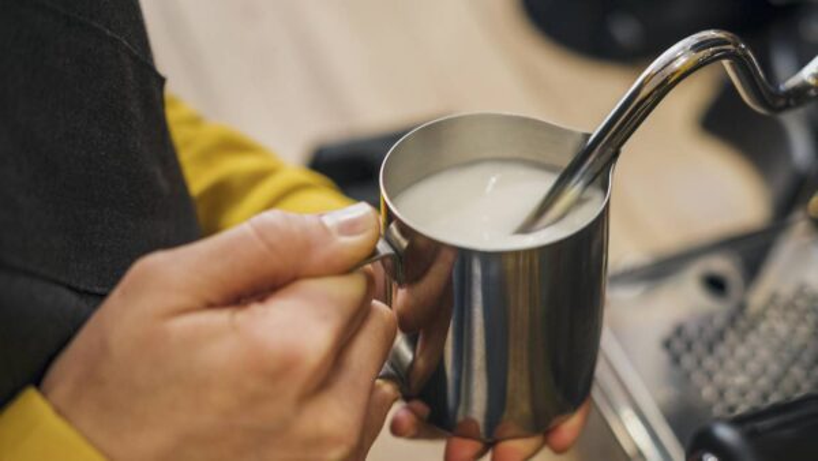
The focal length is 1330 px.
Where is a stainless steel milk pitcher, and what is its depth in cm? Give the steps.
Location: (494, 299)
Endpoints: (469, 116), (510, 435)
Size in the image = √((510 − 469)² + (435 − 116)²) = 322 px
True size ≈ 10.5 cm
Distance from the camera = focal length × true size ÷ size in the image = 1330 × 10.5 ÷ 322 = 43.4 cm
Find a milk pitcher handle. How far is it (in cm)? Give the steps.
Location: (396, 277)
Endpoints: (387, 227), (404, 394)
Size in the image = √((404 − 387)² + (394 − 227)²) = 168 px
True size ≈ 5.4 cm
Distance from the camera = focal length × true size ÷ size in the image = 1330 × 5.4 ÷ 168 = 42.8 cm
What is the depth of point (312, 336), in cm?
39.1
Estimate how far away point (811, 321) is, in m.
0.585
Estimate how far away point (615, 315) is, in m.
0.597
